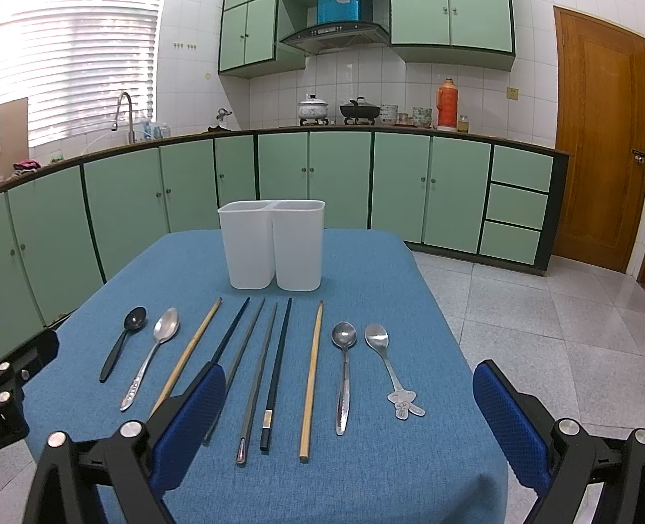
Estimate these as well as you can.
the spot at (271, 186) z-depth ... 2.29 m
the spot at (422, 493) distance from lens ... 0.17 m
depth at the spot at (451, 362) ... 0.29 m
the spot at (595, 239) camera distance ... 1.68 m
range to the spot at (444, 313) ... 1.28 m
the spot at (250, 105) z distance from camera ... 2.72 m
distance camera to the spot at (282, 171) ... 2.20 m
